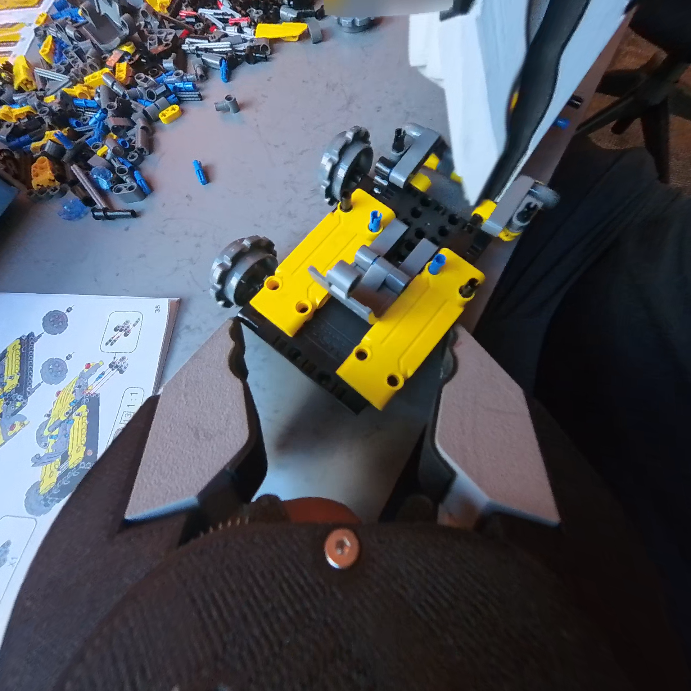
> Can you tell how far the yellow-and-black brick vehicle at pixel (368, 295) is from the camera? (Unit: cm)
11.8 cm
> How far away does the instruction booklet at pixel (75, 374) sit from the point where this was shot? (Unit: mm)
154 mm
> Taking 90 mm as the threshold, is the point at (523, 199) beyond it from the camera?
yes
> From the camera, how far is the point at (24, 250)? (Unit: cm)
18.2 cm
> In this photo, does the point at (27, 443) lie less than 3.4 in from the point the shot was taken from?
no
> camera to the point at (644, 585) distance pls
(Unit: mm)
49 mm
